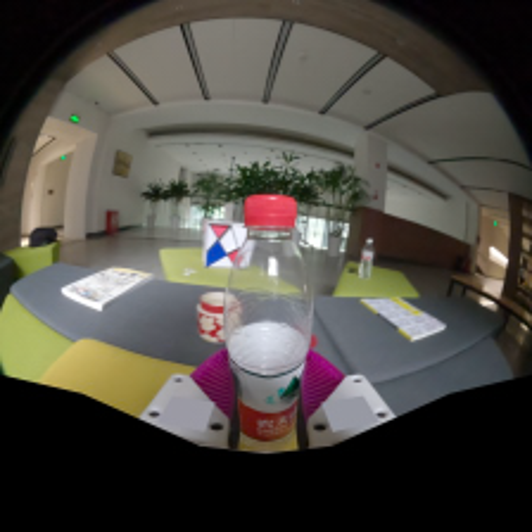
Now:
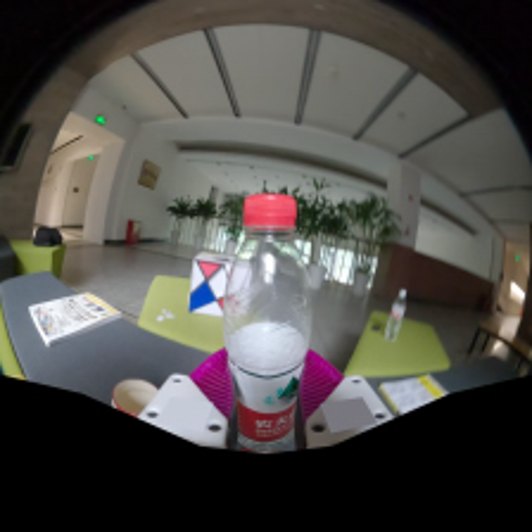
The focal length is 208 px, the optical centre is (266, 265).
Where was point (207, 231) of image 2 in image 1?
[181, 211]
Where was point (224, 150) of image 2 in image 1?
[193, 132]
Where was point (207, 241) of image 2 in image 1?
[182, 220]
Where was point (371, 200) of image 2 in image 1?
[339, 169]
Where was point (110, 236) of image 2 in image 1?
[91, 229]
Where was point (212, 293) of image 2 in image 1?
[223, 249]
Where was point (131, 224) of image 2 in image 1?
[110, 214]
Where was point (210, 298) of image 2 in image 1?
[222, 253]
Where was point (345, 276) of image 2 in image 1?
[319, 241]
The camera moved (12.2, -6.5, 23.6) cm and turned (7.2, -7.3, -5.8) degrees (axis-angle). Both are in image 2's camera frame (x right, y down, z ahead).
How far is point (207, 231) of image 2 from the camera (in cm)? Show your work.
Match in image 1: (181, 211)
Lens distortion: too large to triangulate
Depth by eye ≈ 635.7 cm
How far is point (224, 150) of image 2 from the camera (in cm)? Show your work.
Match in image 1: (193, 132)
Lens distortion: too large to triangulate
Depth by eye ≈ 513.5 cm
